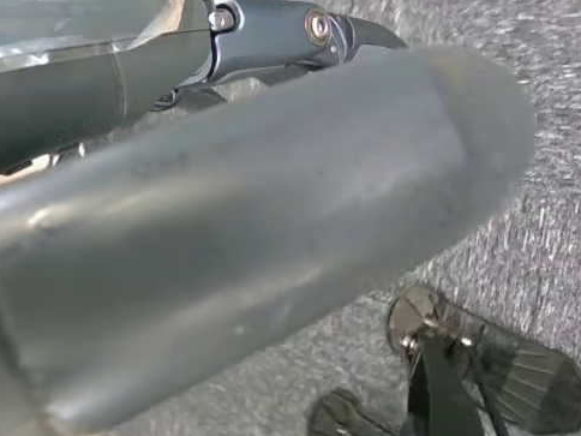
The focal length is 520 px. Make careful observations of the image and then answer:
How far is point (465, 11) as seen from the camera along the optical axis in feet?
0.627

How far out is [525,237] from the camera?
194 millimetres

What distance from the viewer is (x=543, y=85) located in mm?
180

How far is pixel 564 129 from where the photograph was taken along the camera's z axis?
0.178m

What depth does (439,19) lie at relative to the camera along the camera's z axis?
19.8 cm
